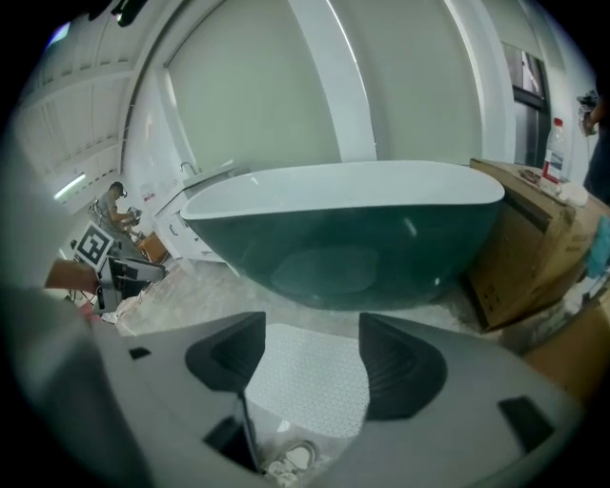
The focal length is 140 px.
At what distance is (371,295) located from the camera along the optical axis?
46.8 centimetres

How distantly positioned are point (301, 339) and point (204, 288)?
1042 mm

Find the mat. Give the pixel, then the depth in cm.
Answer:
(308, 375), 44.3 cm

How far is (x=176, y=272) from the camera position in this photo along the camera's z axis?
1546 mm

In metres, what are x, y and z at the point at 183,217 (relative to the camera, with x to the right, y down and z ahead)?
(-0.444, -0.089, 0.407)

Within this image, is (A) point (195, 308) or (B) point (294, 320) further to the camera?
(A) point (195, 308)

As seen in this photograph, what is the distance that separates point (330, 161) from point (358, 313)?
973 millimetres

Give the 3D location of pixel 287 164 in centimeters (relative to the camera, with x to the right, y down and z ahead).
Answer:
(-17.8, -62.9, 105.6)

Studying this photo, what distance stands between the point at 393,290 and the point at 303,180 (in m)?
0.757

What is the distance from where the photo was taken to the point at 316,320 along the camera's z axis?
2.088ft

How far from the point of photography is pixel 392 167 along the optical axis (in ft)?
2.050

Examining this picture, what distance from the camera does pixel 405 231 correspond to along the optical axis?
25.4 centimetres

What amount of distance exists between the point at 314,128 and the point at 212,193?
0.783m

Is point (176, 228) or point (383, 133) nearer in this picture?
point (383, 133)

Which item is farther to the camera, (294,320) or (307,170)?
(307,170)

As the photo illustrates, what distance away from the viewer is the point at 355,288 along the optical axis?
44.1 centimetres

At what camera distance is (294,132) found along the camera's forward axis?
2.900ft

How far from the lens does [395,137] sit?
0.715 m
